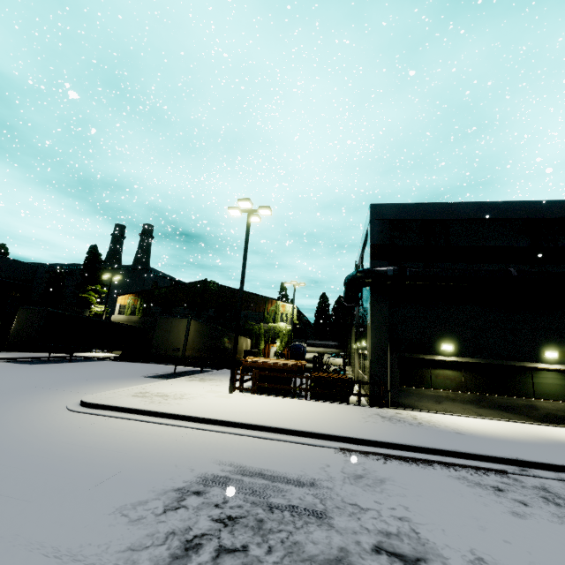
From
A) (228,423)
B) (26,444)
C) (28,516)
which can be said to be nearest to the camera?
(28,516)

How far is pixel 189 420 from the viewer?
9.40m

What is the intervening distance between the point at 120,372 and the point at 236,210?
14398 millimetres

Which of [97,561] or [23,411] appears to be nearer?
[97,561]

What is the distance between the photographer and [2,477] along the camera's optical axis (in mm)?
5285

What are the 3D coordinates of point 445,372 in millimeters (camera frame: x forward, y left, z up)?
(14164, -8166, -4493)

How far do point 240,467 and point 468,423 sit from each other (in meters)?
9.91

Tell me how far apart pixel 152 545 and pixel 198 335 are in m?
17.3

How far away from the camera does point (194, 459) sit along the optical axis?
263 inches

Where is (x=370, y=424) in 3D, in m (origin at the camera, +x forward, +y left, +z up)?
(10.12, -3.15, -5.07)

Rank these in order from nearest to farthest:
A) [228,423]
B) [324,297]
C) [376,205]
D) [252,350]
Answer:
[228,423] < [376,205] < [252,350] < [324,297]

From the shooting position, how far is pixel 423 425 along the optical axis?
34.6ft

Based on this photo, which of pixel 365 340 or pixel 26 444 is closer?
pixel 26 444

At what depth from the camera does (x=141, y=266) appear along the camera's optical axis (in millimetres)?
55625

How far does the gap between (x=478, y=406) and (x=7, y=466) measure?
55.7ft

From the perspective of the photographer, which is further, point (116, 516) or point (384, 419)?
point (384, 419)

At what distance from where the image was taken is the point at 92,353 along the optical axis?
111 ft

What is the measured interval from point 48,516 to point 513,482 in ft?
31.1

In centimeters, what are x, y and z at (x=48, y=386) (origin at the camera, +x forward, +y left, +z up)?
(1375, 1141, -505)

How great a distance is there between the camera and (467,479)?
6.72 m

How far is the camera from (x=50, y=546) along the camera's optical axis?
370cm

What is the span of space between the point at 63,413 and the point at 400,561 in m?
10.7

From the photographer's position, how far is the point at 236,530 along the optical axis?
4293 mm
